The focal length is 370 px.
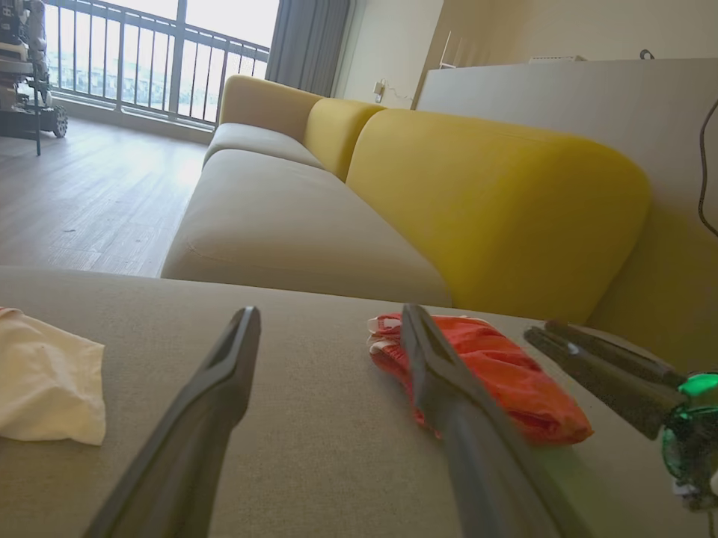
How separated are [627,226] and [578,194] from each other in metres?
0.144

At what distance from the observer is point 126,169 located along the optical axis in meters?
2.081

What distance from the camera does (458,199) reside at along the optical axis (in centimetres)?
90.2

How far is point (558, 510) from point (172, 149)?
347.6cm

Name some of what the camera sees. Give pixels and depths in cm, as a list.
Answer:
- wooden floor (0, 195): 131.6 cm
- yellow sofa (492, 202): 79.9 cm

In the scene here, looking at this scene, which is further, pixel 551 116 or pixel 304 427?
pixel 551 116

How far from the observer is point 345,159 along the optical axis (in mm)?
1808

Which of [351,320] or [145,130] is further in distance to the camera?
[145,130]

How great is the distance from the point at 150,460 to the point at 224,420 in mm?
18

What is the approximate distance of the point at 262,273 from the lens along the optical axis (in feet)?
2.075

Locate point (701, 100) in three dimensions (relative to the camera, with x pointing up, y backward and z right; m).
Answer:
(0.328, -0.741, 0.665)

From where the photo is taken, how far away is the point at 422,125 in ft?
3.919

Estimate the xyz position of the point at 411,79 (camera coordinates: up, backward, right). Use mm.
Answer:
(999, -1987, 274)

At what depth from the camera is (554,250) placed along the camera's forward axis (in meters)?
0.767

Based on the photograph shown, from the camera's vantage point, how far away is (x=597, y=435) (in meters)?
0.366

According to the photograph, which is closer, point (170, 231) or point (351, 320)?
point (351, 320)

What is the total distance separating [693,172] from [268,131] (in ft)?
7.137

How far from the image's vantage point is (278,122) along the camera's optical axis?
2.729m
